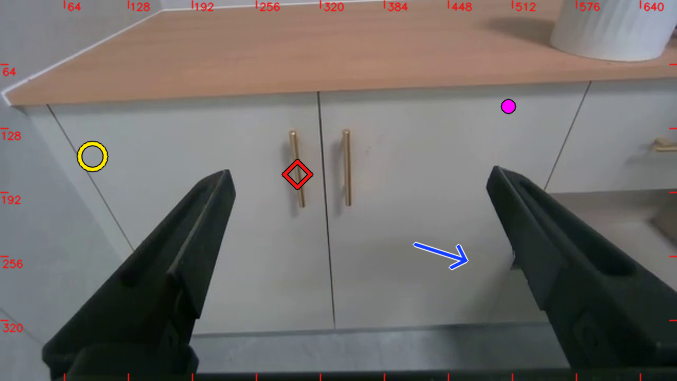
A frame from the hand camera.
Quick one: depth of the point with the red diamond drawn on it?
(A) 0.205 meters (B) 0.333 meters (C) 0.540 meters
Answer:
(C) 0.540 meters
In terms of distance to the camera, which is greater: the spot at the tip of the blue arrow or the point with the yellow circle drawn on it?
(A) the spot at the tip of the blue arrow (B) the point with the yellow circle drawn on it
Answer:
(A) the spot at the tip of the blue arrow
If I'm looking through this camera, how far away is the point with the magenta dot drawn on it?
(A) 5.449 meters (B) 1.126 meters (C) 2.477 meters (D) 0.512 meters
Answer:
(D) 0.512 meters
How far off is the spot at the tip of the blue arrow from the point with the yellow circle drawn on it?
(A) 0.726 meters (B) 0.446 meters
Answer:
(A) 0.726 meters
